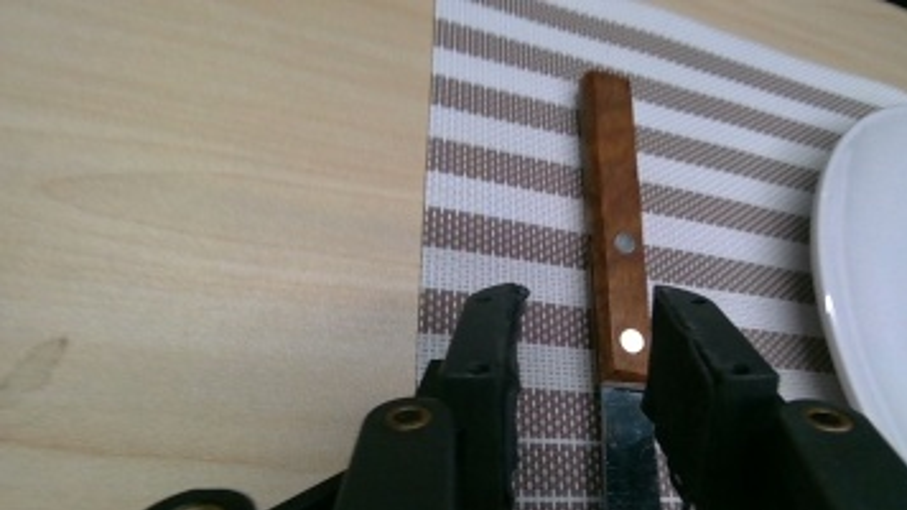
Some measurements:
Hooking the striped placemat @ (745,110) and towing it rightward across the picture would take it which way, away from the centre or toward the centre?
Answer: Away from the centre.
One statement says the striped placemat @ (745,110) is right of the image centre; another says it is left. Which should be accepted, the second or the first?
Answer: The first.
